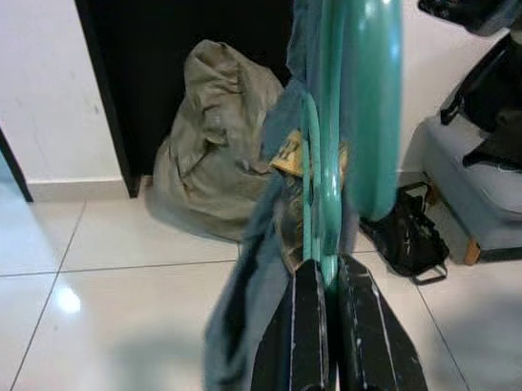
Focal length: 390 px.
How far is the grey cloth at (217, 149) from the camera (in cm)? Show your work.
True size ≈ 49.5 cm
Endpoints: (195, 222), (246, 58)
Size in pixels = √((246 − 195)² + (222 − 58)²) = 172 px
Depth = focal length × true size / size in pixels = 390 × 49.5 / 172 = 112.2 cm
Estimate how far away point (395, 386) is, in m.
0.065
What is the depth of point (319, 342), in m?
0.072
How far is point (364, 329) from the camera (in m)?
0.074
